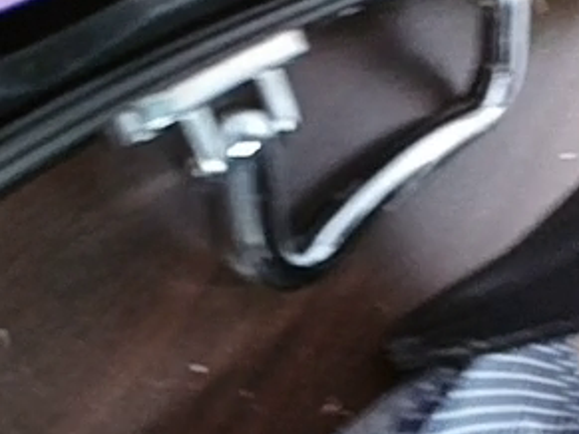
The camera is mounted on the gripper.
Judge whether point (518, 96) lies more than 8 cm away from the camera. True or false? true
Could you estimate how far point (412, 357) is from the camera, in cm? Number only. 12.4
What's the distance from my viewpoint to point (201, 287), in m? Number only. 0.115
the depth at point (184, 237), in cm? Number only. 11.4
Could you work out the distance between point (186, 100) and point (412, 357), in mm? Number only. 68
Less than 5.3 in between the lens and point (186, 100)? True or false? true
